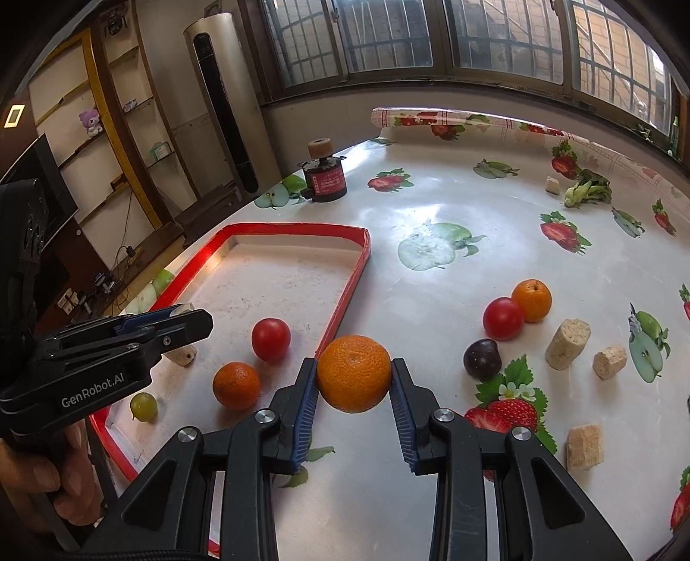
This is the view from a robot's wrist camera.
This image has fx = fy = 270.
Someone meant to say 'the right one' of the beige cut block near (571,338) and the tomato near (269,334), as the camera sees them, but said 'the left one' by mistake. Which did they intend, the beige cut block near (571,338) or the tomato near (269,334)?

The beige cut block

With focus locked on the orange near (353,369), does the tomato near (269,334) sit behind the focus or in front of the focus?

Behind the focus

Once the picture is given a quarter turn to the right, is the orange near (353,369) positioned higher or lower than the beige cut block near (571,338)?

Higher

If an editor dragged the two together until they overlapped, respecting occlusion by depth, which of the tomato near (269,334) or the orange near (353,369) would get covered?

The tomato

